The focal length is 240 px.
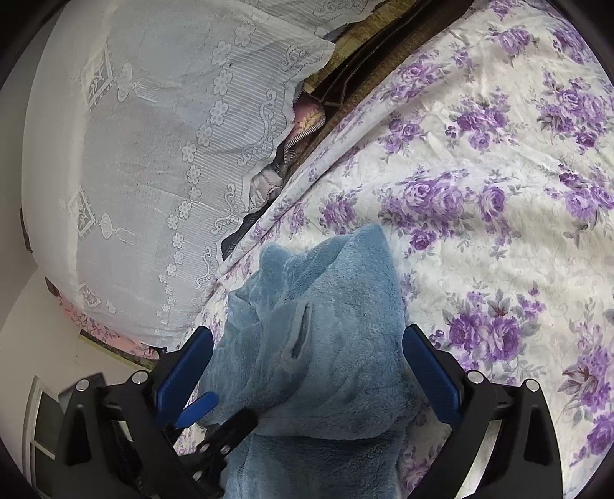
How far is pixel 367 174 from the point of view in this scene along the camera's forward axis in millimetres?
199

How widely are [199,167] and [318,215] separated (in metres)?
0.37

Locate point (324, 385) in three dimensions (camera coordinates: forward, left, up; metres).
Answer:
(0.143, -0.010, -0.084)

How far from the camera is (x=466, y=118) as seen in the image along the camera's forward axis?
0.406ft

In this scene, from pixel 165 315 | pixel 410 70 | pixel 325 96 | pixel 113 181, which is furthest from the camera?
pixel 165 315

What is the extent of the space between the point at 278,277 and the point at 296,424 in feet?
0.55

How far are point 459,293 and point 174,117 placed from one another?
53.9cm

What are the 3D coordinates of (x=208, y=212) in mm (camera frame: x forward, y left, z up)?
(552, 255, 123)

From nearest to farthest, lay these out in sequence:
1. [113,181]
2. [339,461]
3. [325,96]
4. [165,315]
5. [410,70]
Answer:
[339,461], [410,70], [325,96], [113,181], [165,315]

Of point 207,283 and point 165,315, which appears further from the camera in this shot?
point 165,315

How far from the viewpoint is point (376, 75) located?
1.004ft

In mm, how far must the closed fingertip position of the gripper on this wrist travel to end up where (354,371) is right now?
40

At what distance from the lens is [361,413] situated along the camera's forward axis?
0.352 ft

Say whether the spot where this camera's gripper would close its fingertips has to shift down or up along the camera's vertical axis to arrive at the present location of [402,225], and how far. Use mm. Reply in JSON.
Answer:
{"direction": "up", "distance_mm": 63}

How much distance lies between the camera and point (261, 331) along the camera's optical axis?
229 millimetres

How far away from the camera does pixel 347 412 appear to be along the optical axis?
0.379 ft

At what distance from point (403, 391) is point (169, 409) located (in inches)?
4.15

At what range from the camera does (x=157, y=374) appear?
0.07 metres

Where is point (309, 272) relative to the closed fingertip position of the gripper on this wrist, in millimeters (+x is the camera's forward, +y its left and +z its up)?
(93, 1, 26)

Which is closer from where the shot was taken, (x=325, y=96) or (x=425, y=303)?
(x=425, y=303)

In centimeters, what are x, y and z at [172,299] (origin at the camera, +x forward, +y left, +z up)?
(74.4, 49.2, -13.9)

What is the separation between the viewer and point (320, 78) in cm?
32.4

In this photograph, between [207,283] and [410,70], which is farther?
[207,283]

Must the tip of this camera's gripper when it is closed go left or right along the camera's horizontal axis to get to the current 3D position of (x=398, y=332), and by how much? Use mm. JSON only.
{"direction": "right", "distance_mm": 49}

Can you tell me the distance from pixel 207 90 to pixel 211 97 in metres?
0.02

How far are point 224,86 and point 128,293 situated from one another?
79.8cm

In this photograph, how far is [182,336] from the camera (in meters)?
0.89
